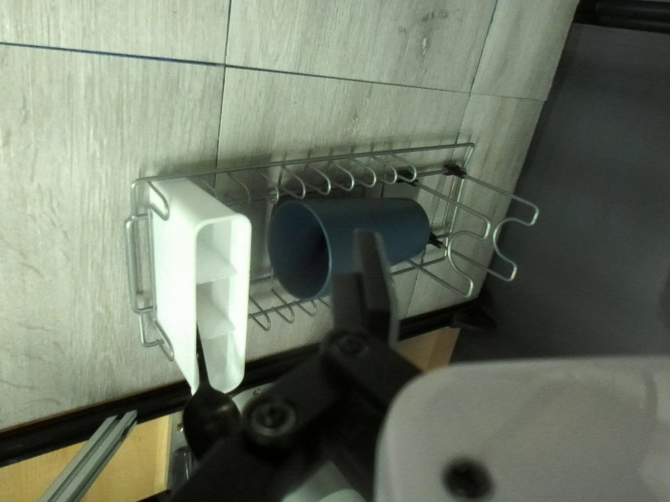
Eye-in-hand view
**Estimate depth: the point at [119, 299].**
roughly 0.426 metres

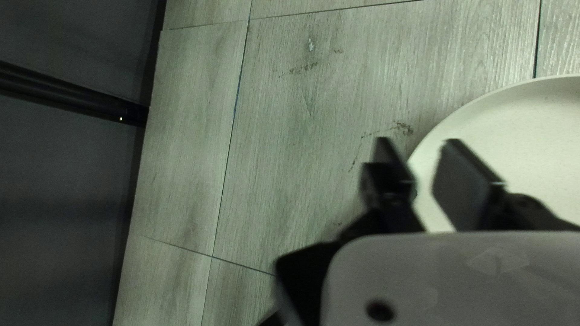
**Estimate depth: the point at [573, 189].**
roughly 0.257 metres

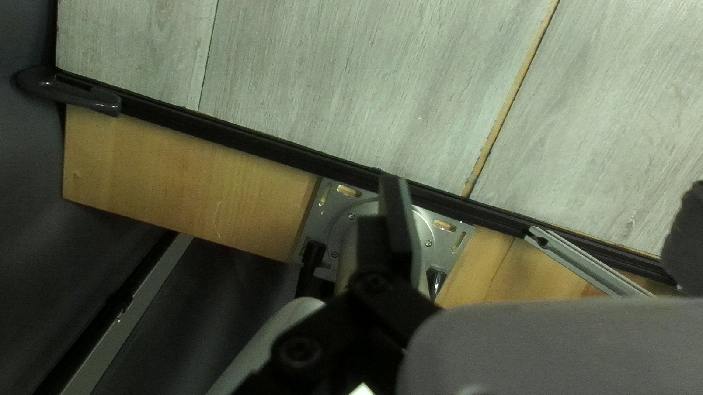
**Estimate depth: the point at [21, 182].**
roughly 0.497 metres

